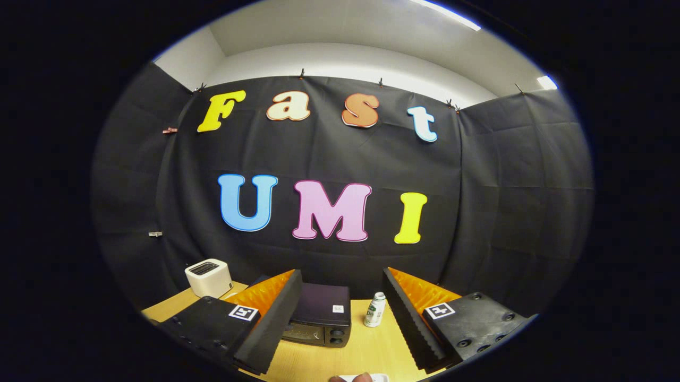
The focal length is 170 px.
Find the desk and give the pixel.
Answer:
(366, 350)

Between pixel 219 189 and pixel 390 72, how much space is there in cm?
144.6

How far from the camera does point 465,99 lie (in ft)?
3.341

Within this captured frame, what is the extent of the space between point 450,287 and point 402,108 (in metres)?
1.289

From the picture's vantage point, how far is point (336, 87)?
817 mm

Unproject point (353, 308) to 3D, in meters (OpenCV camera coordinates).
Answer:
(0.038, 0.573, 0.634)

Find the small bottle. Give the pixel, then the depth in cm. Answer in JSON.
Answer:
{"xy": [375, 309], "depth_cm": 45.0}

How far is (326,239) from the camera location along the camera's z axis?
80.4cm

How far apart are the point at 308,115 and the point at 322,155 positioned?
276mm

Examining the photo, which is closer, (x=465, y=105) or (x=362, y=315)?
(x=362, y=315)

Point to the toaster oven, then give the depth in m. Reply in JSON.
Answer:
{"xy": [319, 313], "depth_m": 0.372}

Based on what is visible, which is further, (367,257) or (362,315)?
(367,257)

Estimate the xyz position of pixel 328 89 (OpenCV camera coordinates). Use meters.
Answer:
(-0.095, -0.712, 0.813)

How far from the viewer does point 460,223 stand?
2.852 ft

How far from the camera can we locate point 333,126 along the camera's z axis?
81.6cm

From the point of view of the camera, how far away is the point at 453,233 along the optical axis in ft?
2.935

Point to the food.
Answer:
(366, 378)

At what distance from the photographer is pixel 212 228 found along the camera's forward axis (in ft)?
2.395

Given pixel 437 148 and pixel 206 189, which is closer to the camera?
pixel 206 189

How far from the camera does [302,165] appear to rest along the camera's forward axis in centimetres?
79.9

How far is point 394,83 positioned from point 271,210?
1.222 metres
